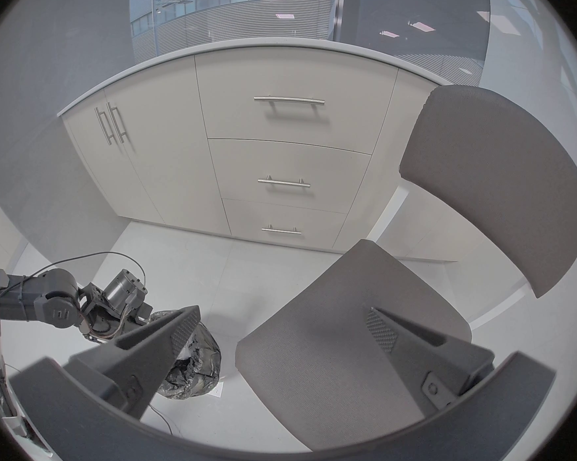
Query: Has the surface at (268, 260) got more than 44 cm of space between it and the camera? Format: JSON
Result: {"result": true}
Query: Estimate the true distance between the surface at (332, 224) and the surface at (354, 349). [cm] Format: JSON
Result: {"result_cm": 44.6}
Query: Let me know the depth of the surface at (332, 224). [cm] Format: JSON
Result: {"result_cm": 61.8}
